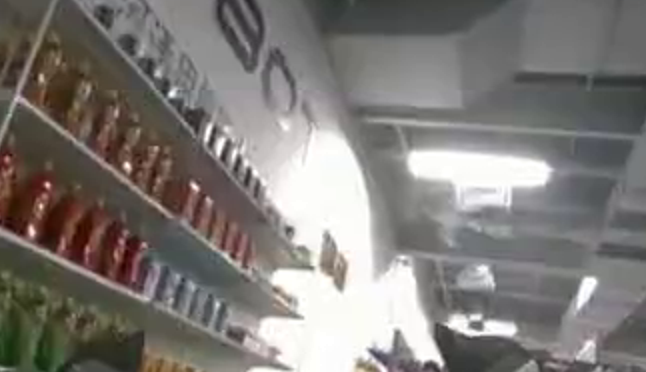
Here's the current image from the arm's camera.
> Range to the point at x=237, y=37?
343.8cm
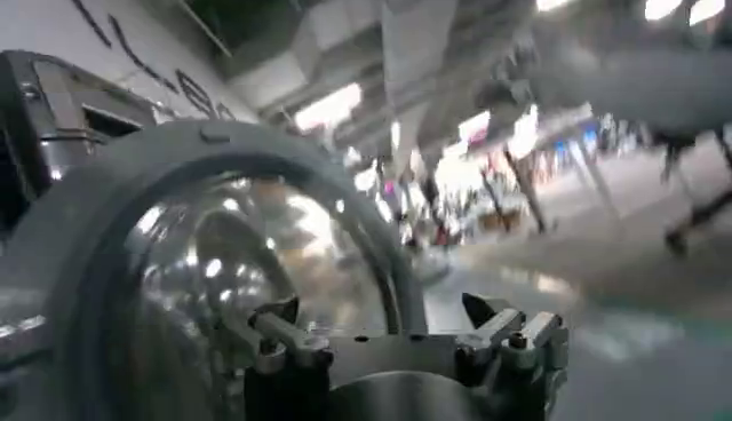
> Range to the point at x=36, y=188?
46.3cm
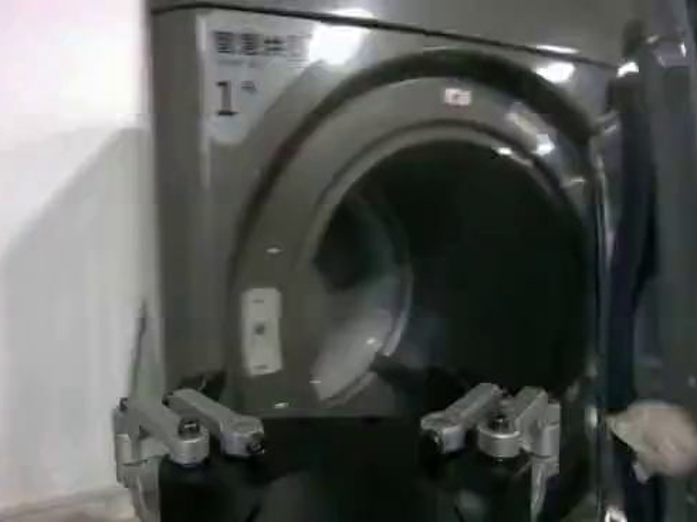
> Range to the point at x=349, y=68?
46.2cm
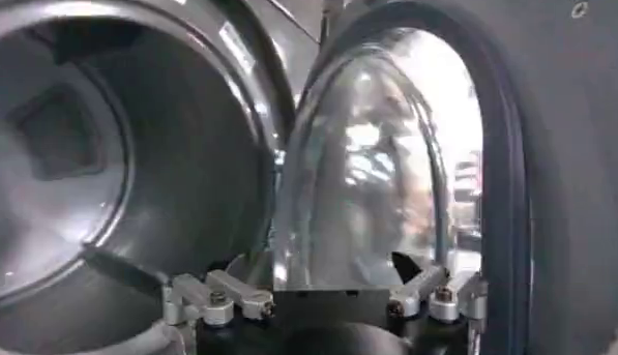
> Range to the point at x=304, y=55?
61.8cm
